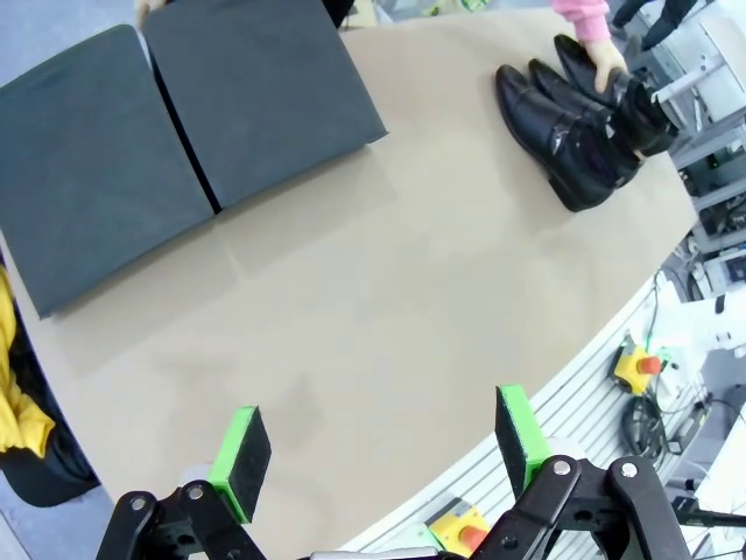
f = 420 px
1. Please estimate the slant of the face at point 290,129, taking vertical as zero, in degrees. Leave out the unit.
76
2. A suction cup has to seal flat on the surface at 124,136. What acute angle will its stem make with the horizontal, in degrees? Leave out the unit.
75
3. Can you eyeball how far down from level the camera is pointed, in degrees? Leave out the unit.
68
